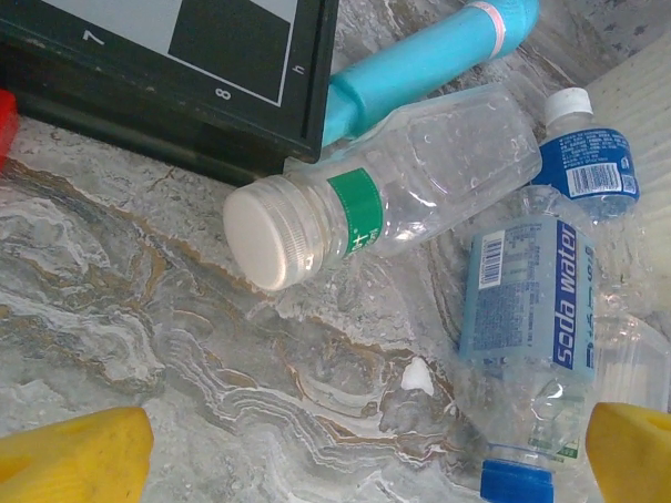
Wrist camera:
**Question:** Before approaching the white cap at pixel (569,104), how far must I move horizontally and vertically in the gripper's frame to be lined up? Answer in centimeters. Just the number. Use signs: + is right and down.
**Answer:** (14.0, -4.4)

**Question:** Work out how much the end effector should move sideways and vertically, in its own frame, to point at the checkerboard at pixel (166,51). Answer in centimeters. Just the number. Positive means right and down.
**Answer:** (-6.6, -7.4)

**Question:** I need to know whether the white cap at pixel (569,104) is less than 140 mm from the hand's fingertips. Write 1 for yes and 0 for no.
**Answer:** 0

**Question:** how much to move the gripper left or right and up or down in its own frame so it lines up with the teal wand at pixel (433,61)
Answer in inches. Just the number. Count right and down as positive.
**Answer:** (1.4, -2.8)

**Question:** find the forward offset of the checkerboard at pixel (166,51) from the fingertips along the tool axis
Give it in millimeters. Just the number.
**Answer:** 89

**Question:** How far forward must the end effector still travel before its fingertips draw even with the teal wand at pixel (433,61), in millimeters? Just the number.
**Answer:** 194

